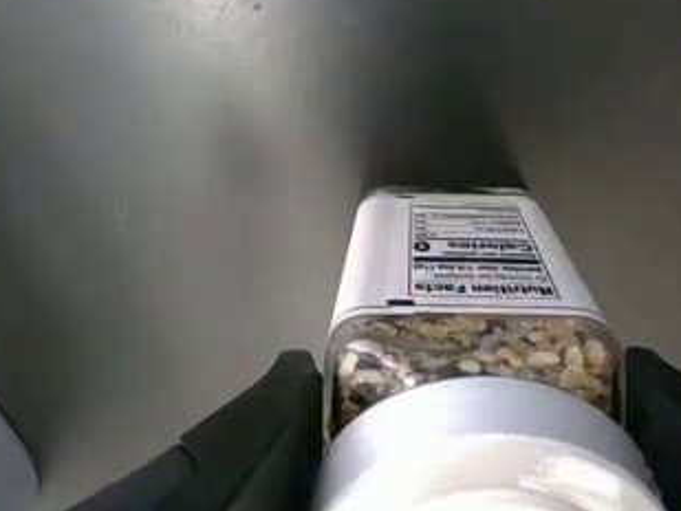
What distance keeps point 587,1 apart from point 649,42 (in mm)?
19

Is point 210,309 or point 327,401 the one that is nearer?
point 327,401

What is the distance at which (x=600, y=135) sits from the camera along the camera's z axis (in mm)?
176

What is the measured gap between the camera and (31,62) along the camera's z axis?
0.584 ft

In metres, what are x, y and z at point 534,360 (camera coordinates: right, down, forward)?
(0.026, 0.014, 0.093)

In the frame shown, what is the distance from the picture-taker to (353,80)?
6.90 inches

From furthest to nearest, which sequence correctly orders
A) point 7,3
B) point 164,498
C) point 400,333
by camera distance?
point 7,3 → point 400,333 → point 164,498

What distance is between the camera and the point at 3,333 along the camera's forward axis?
206mm

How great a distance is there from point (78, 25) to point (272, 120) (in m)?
0.049

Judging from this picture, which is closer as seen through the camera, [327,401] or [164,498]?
[164,498]

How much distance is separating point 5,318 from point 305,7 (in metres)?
0.118

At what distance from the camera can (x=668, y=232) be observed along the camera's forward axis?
0.184 metres

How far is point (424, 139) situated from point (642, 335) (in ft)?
0.275

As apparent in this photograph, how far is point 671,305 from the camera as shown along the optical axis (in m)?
0.191

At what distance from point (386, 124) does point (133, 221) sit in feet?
0.233

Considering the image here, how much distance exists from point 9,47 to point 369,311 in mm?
124

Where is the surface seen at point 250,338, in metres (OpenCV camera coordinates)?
(-0.025, 0.023, 0.205)

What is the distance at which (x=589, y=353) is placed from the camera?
0.310ft

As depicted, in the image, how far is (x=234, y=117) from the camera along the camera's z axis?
0.180m

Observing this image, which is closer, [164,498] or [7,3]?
[164,498]

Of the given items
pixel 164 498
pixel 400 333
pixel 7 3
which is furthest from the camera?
pixel 7 3

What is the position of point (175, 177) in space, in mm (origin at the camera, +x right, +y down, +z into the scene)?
(-42, -20, 187)

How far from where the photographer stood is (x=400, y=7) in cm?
16.8
